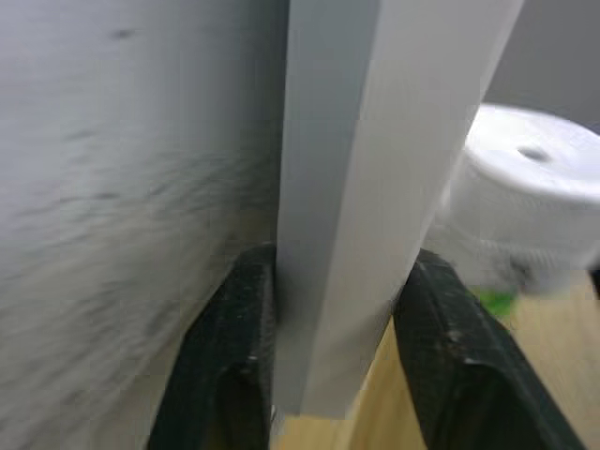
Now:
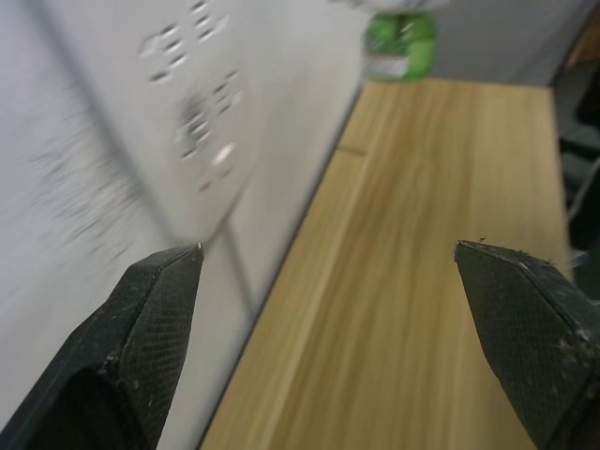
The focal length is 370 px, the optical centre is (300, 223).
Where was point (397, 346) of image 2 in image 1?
out of view
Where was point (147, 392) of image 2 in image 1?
on the gripper
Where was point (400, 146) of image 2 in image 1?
hidden
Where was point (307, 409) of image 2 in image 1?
out of view
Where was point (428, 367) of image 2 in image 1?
out of view
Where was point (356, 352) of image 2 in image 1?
out of view
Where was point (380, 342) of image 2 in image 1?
out of view
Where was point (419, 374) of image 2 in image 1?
out of view
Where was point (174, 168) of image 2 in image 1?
hidden
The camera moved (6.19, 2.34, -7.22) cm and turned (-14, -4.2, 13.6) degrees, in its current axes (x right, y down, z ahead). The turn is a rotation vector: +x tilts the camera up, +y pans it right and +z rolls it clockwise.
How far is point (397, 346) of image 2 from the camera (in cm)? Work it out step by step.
Same point in image 1: out of view, so can't triangulate
Depth ≈ 33.9 cm
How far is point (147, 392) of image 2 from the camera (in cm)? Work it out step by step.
Same point in image 1: it moves with the camera, so can't triangulate
Depth ≈ 6.6 cm
